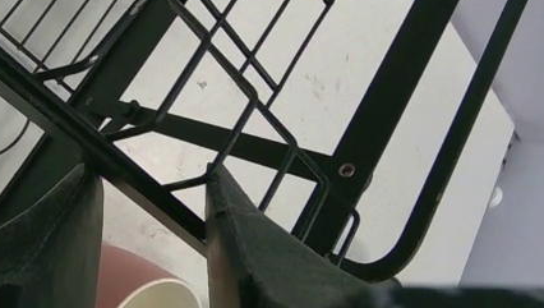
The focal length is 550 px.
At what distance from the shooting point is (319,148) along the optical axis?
60.6 cm

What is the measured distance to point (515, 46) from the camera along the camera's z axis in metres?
0.780

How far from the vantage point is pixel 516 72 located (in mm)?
842

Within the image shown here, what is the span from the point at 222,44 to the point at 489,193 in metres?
0.652

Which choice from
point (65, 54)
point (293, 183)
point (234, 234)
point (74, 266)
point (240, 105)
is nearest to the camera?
point (74, 266)

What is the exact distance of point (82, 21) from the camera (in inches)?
14.51

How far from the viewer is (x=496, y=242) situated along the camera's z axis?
102.2cm

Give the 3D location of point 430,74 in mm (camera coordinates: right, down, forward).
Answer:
(201, -104, 753)

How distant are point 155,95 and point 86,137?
313mm

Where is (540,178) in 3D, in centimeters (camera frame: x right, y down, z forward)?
(44.5, 3.7, 102.8)

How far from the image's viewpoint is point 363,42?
0.627 m

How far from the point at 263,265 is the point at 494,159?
945 millimetres

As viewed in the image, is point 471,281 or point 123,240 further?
point 471,281

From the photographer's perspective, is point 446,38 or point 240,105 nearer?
point 240,105

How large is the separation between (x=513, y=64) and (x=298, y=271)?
0.828 m

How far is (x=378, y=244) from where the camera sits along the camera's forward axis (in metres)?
0.739

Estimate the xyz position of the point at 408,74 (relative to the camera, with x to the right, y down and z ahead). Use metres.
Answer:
(0.052, -0.031, 0.225)

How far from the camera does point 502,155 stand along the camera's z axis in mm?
979

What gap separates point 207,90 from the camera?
471mm

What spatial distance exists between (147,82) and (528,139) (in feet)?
2.736

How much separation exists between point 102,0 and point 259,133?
8.12 inches

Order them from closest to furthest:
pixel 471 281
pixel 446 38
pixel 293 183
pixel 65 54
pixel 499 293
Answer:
pixel 499 293
pixel 65 54
pixel 293 183
pixel 446 38
pixel 471 281
